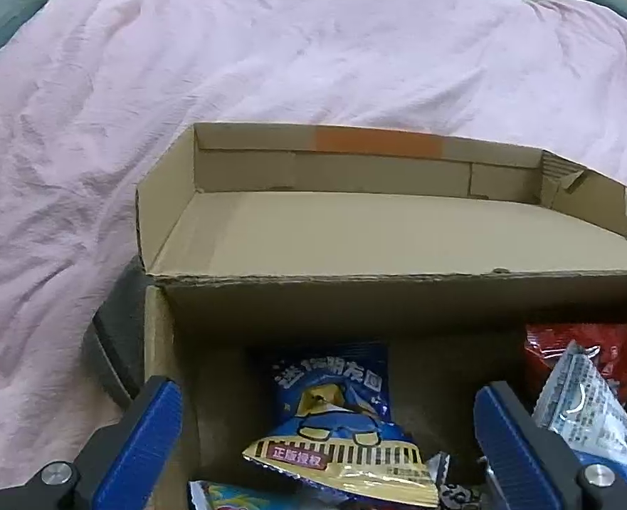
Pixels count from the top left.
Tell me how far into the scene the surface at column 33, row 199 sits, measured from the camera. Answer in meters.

Around 0.288 m.

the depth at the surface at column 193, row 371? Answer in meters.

That's 0.210 m.

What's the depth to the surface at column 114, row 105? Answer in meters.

That's 0.373 m.

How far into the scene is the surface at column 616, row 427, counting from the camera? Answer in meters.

About 0.149 m.

